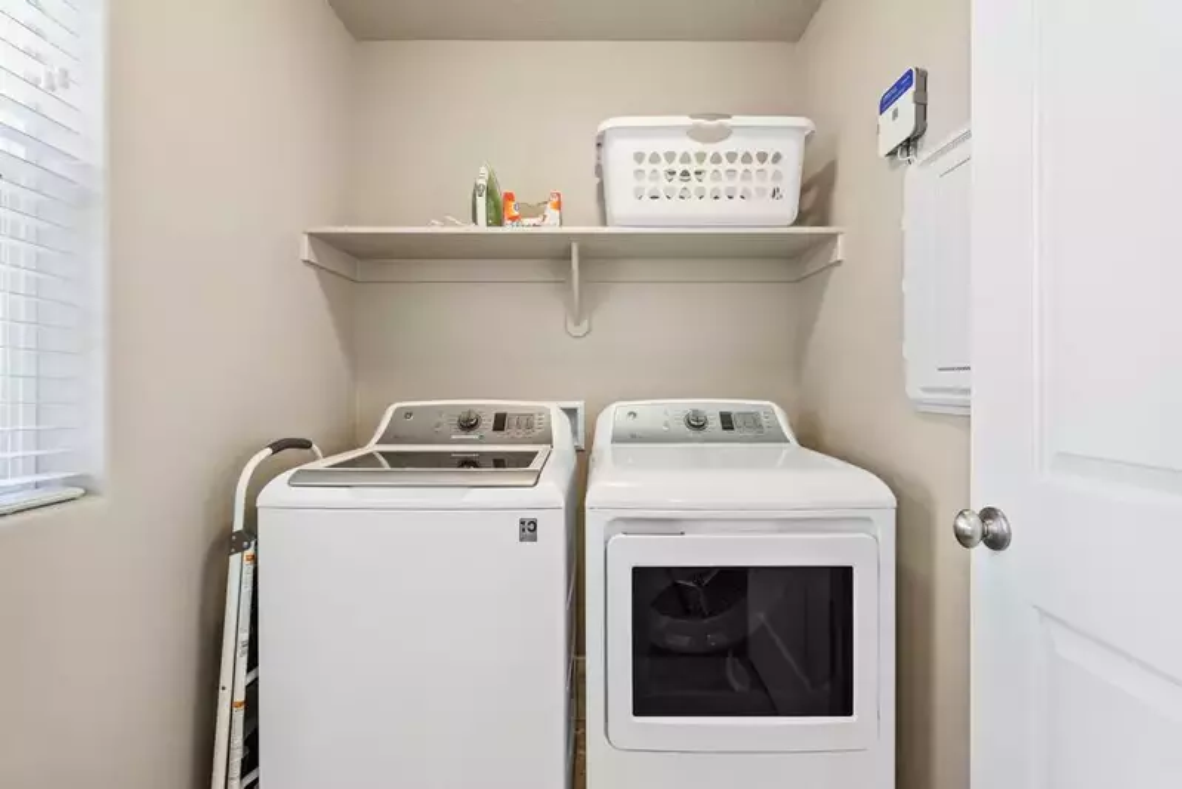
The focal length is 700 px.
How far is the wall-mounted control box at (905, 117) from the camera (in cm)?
148.5
